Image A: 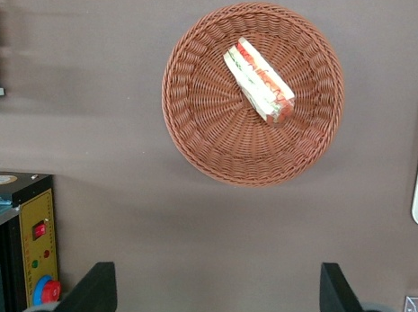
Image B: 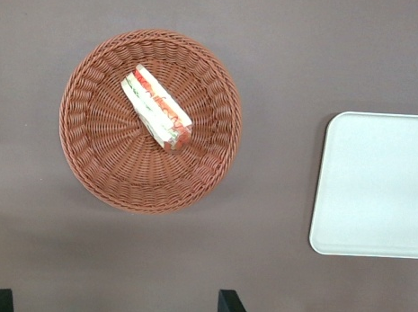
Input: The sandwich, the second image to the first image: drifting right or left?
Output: right
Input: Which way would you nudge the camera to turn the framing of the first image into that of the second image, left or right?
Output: right
